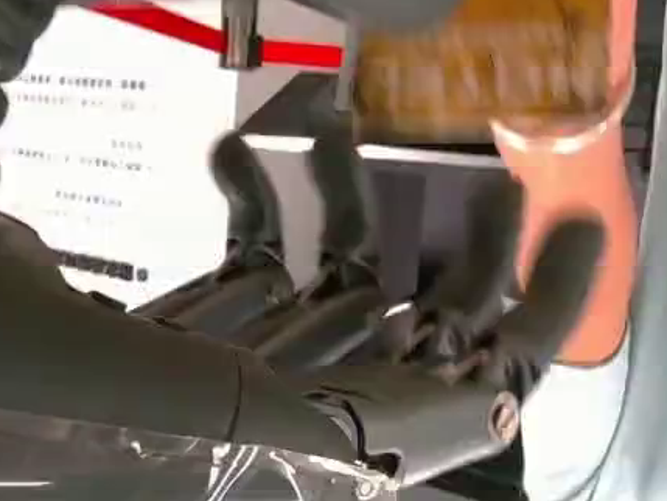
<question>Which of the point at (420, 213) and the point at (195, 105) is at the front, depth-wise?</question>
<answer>point at (195, 105)</answer>
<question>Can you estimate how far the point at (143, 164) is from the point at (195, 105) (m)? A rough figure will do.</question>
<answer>0.4</answer>
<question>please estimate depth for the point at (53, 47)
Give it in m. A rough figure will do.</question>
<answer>3.5</answer>
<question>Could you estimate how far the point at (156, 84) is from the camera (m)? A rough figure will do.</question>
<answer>3.3</answer>
